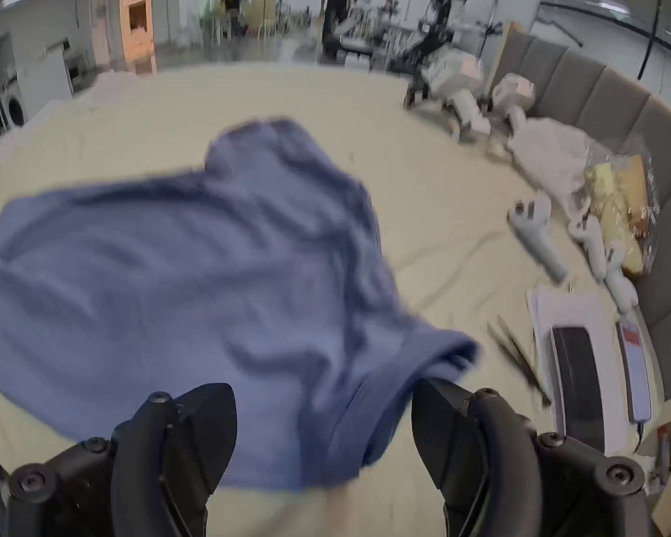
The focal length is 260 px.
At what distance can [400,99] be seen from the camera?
615mm

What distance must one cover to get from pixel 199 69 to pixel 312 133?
720mm

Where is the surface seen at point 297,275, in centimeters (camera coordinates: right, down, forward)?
(-3.5, 0.7, 24.0)

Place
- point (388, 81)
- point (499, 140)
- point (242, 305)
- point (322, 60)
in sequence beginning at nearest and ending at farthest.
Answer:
point (242, 305) < point (499, 140) < point (388, 81) < point (322, 60)

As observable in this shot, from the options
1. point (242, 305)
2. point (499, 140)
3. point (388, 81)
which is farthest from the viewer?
point (388, 81)

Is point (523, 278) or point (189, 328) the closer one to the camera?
point (189, 328)

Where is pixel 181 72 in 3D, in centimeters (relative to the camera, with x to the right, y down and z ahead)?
(-55.1, -70.8, 67.3)

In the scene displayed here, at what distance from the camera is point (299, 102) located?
492 millimetres

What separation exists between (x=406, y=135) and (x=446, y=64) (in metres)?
0.231

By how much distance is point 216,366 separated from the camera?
0.586ft

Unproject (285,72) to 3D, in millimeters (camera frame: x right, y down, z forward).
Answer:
(-151, -605, 662)

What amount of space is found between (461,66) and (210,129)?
20.82 inches

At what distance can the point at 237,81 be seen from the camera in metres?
0.575

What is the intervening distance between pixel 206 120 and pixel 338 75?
1.699ft

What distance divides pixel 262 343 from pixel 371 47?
419.5cm

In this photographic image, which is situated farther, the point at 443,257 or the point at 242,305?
the point at 443,257

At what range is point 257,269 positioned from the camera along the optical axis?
0.761 ft

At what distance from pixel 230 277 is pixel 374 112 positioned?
48.6 centimetres

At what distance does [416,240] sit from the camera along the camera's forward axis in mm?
283

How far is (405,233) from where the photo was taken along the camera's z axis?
0.939ft

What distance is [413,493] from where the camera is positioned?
0.139 meters

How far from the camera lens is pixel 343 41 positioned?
2.775 m
